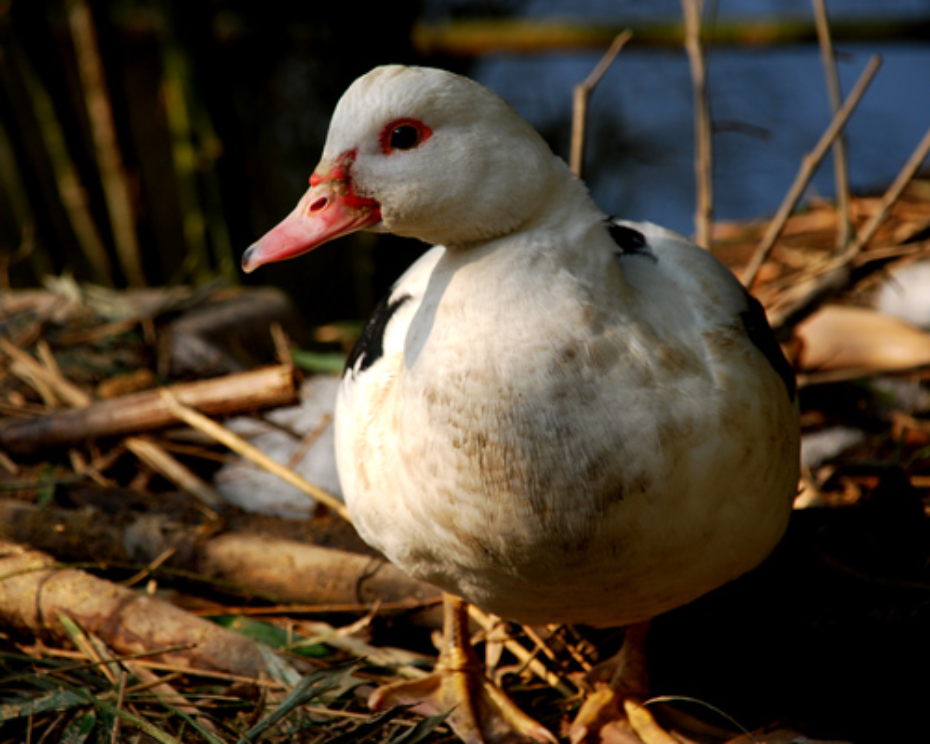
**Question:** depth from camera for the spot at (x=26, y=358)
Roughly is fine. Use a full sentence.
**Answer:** The depth of the spot at (x=26, y=358) is 91 centimetres.

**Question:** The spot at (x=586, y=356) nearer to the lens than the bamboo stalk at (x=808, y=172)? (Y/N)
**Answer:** Y

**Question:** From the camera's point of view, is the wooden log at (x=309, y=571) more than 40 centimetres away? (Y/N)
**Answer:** Y

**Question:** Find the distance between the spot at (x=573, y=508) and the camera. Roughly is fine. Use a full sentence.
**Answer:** From where the picture was taken, the spot at (x=573, y=508) is about 57 centimetres away.

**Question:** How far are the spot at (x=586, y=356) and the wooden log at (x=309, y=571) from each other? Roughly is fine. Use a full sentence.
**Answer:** The spot at (x=586, y=356) and the wooden log at (x=309, y=571) sit about 25 centimetres from each other.

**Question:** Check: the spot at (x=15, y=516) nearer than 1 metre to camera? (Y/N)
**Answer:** Y

